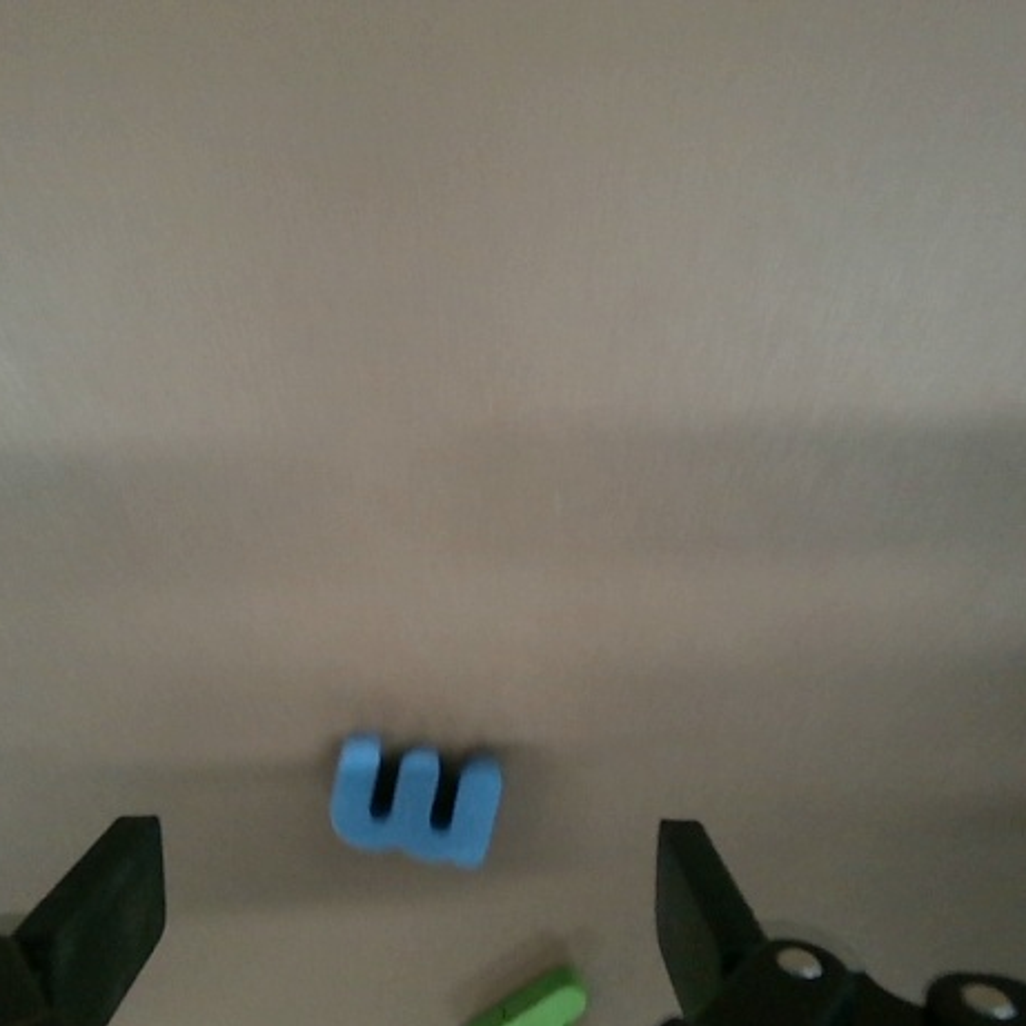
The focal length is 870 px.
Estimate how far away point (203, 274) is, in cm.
17.9
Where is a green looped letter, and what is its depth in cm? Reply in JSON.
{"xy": [528, 1020], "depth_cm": 19.9}
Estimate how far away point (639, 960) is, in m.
0.206
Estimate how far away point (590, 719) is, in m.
0.197
